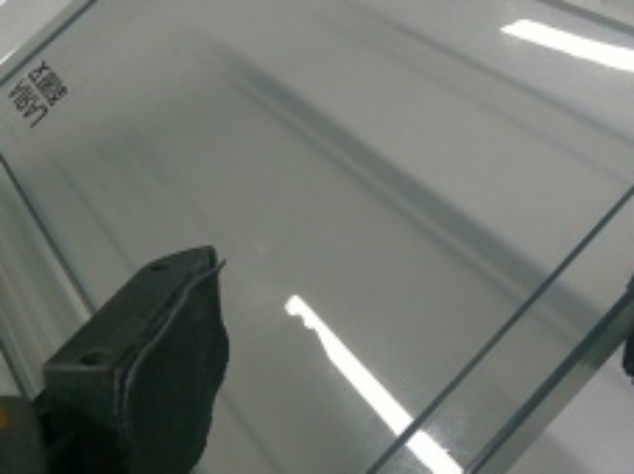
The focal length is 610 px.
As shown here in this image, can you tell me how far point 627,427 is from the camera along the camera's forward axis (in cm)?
11.7

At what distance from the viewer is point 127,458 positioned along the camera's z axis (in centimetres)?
6.7

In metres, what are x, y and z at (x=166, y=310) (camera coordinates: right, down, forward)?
(-0.019, 0.009, 0.079)

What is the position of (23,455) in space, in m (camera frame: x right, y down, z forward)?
(-0.027, 0.021, 0.059)

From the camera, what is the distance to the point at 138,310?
78 mm

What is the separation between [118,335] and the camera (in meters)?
0.073

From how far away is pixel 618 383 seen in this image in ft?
0.394

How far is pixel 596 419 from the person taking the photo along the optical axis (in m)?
0.119

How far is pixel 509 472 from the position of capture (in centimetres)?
11.6

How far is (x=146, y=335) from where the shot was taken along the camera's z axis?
0.239 ft

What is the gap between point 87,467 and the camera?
0.068m
